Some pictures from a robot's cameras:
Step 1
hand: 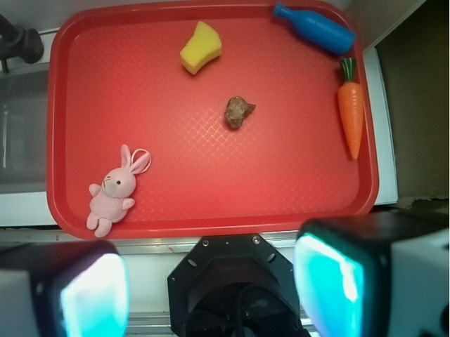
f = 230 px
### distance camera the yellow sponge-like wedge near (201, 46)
~30.0 centimeters

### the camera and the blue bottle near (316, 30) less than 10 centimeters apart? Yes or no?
no

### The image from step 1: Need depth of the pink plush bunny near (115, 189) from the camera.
~27.9 centimeters

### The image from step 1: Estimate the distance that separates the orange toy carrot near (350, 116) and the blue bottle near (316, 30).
~12.4 centimeters

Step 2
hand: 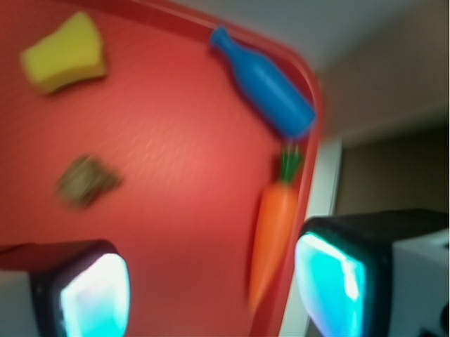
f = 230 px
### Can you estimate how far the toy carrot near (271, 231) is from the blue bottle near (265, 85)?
~12.2 centimeters

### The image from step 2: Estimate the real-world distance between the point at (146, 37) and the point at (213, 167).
~13.2 centimeters

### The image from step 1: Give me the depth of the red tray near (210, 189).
~30.7 centimeters

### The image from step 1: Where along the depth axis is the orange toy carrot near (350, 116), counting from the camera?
~29.7 centimeters

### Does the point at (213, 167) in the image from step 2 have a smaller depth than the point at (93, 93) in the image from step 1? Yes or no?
yes

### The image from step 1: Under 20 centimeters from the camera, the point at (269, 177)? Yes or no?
no

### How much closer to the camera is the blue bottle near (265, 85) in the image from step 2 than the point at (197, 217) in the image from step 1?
11.1 centimeters

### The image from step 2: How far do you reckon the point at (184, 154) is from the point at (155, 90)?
~6.2 centimeters

